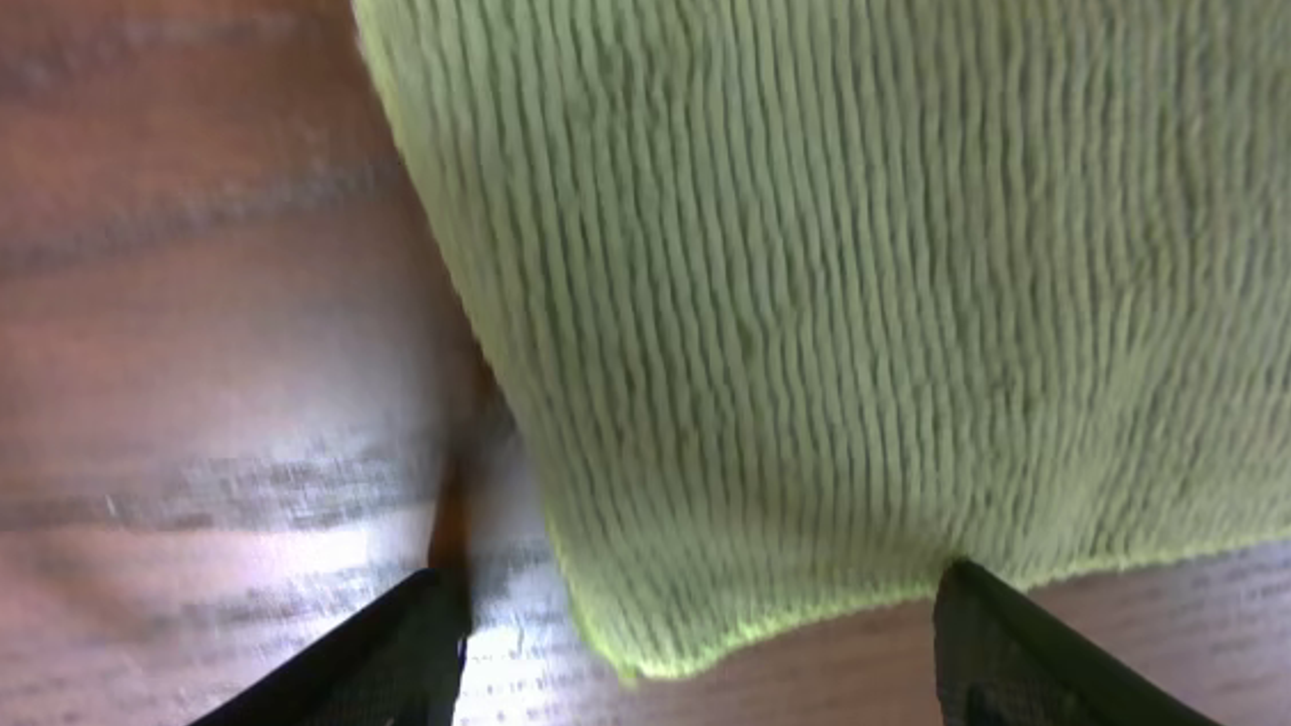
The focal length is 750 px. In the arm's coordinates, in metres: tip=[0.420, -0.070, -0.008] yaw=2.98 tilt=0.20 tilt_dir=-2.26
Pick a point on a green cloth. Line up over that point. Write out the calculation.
Green cloth: pixel (928, 223)
Where the gripper would land: (683, 627)
Gap right in the picture ~ 0.022 m
Gap up in the picture ~ 0.052 m
Picture right, in the arm's axes = (cos(yaw), sin(yaw)) = (cos(2.98), sin(2.98)) = (-0.987, 0.161)
Picture up, in the arm's axes = (-sin(yaw), cos(yaw)) = (-0.161, -0.987)
Move = gap right * picture right + gap up * picture up = 0.022 * (-0.987, 0.161) + 0.052 * (-0.161, -0.987) = (-0.030, -0.048) m
Goal = tip + move = (0.420, -0.070) + (-0.030, -0.048) = (0.390, -0.118) m
Length of the move = sqrt((-0.030)**2 + (-0.048)**2) = 0.057 m
Already lined up (within 0.02 m)? 0.057 >= 0.02, so no
